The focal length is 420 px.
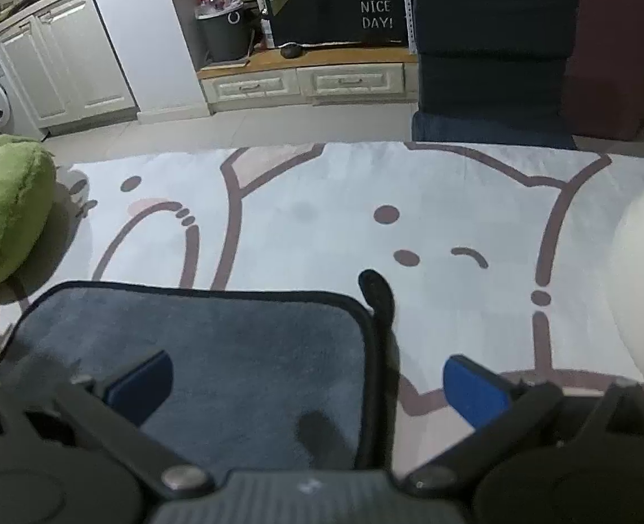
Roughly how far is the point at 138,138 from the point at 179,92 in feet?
1.093

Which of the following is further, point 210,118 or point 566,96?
point 210,118

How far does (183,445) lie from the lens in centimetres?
20.5

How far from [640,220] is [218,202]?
0.321m

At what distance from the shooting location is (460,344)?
0.773 ft

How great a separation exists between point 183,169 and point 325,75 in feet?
5.228

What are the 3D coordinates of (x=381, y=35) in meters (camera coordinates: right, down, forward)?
(0.272, -1.004, 1.664)

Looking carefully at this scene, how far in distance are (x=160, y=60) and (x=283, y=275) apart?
6.579 ft

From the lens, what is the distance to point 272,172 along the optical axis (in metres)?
0.367

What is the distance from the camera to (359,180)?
1.126 ft

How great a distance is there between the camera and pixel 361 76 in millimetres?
1759

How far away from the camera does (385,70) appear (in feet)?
5.628

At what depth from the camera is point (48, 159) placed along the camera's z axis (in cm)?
36.0

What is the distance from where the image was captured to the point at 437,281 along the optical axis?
0.878 ft

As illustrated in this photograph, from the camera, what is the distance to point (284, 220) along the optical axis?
32.5 centimetres

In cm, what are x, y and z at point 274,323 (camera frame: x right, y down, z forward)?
(-2.9, 3.8, 25.6)

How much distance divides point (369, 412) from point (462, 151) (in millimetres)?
250

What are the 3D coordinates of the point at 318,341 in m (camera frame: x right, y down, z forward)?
(-0.002, 0.046, 0.241)

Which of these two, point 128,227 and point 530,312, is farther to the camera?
point 128,227

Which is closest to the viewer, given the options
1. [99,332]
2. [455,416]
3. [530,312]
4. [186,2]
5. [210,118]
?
[455,416]

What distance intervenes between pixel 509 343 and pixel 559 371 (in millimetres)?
36

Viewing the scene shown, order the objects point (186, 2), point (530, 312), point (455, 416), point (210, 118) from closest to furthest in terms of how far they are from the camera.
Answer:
point (455, 416), point (530, 312), point (186, 2), point (210, 118)

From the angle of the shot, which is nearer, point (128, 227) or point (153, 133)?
point (128, 227)
